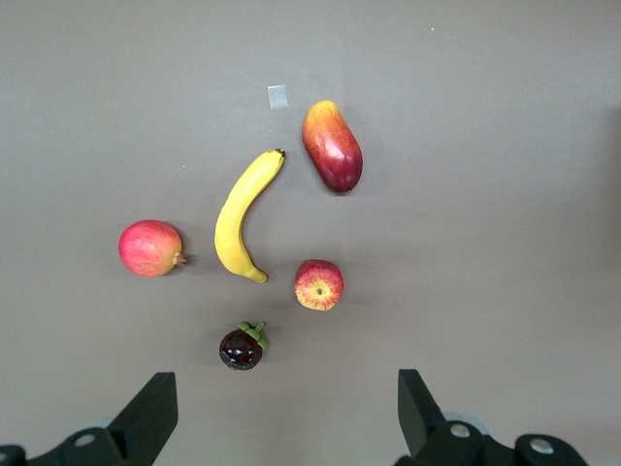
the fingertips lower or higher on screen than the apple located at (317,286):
Lower.
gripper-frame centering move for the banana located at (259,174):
Left: 2 inches, up: 5 inches.
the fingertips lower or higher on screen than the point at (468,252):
Lower.
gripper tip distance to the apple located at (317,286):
13 inches.
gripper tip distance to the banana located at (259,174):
14 inches.
